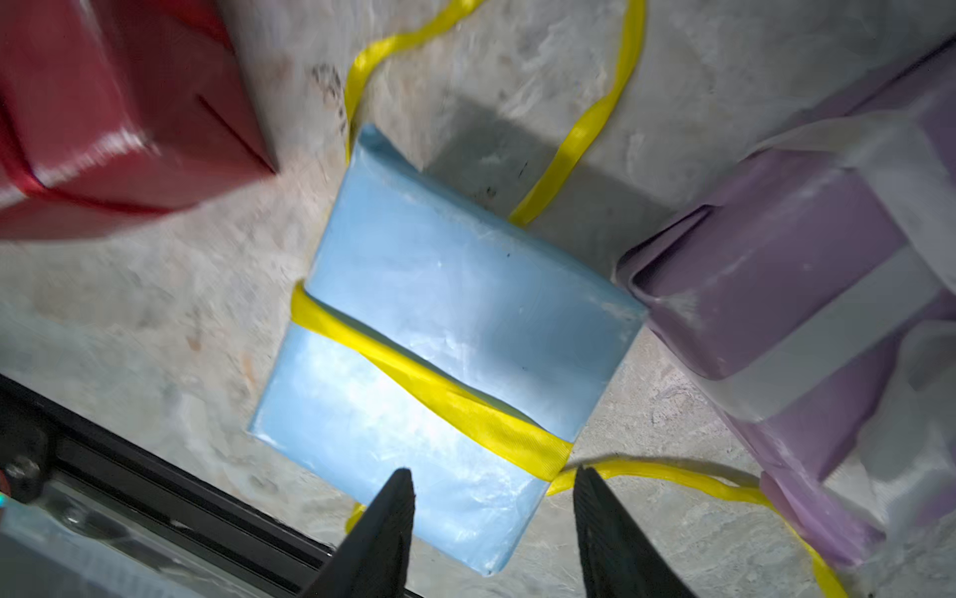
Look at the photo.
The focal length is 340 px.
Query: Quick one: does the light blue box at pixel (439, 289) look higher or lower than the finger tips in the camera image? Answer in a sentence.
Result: The light blue box at pixel (439, 289) is higher in the camera image.
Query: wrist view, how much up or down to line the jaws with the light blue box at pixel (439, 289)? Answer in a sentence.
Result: From the hand camera's perspective, the light blue box at pixel (439, 289) is offset from the gripper centerline by 3.0 centimeters up.
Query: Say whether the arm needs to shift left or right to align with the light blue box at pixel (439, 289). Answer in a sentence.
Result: With respect to the fingers, the light blue box at pixel (439, 289) is located on the left.
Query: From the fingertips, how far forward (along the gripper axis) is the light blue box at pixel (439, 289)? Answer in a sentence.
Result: Counting only the direction the gripper points, the light blue box at pixel (439, 289) is ahead of the jaw tips by 5.9 centimeters.
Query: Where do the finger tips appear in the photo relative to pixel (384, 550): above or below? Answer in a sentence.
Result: The finger tips appear above pixel (384, 550) in the photo.
